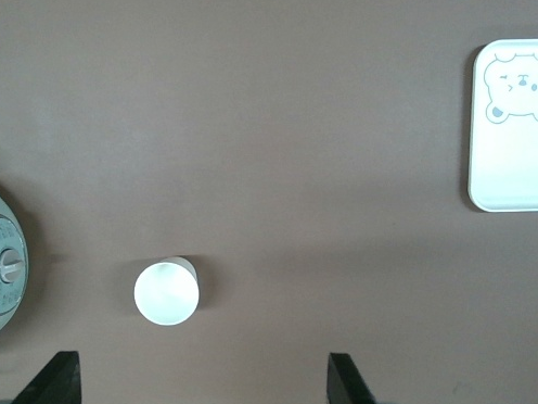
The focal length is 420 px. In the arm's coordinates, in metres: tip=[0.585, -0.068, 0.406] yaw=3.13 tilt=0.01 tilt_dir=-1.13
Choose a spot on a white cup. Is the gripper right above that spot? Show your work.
White cup: at (167, 292)
Where the gripper would land: (224, 238)
Offset right in the picture ≈ -0.067 m
Offset up in the picture ≈ -0.053 m
Picture right, in the arm's axes = (cos(yaw), sin(yaw)) = (cos(3.13), sin(3.13)) = (-1.000, 0.012)
Picture up, in the arm's axes = (-sin(yaw), cos(yaw)) = (-0.012, -1.000)
Move = offset right × picture right + offset up × picture up = -0.067 × (-1.000, 0.012) + (-0.053) × (-0.012, -1.000) = (0.068, 0.052) m
Target = tip + move = (0.585, -0.068) + (0.068, 0.052) = (0.653, -0.016) m
Distance to move = √(0.068² + 0.052²) = 0.086 m
Lined up (within 0.02 m)? 0.086 ≥ 0.02, so no
